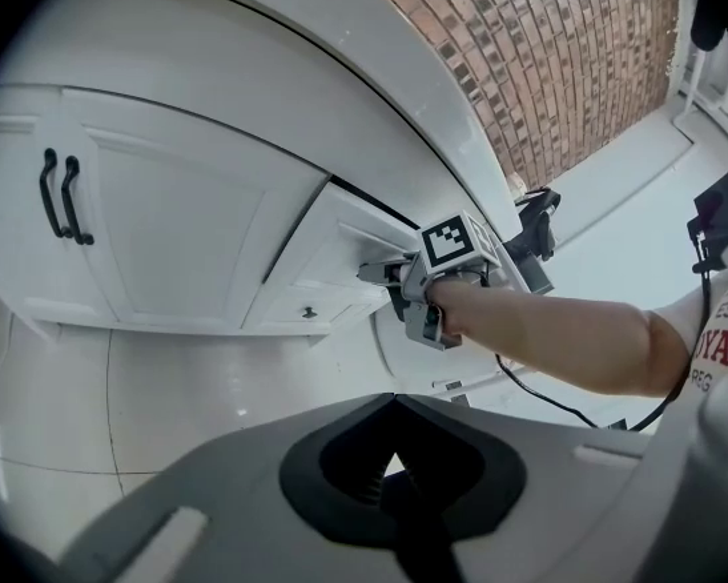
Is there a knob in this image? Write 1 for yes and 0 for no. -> 1
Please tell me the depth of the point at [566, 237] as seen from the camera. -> 85.8 cm
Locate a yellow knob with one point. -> I can't see the yellow knob here.
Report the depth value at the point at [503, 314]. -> 16.6 cm
